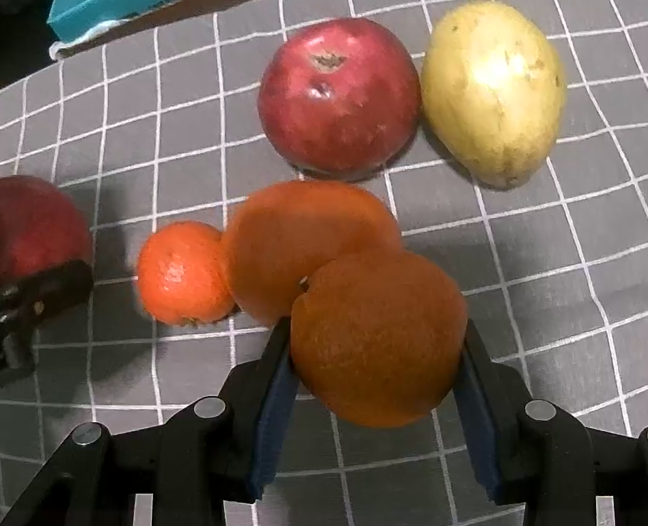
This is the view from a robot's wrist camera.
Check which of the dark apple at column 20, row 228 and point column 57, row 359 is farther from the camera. point column 57, row 359
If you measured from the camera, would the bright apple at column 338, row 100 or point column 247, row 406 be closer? point column 247, row 406
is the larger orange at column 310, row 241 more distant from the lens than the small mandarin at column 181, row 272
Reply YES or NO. NO
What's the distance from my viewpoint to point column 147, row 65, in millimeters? 222
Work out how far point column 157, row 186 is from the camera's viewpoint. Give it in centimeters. 21.3
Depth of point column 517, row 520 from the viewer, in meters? 0.133
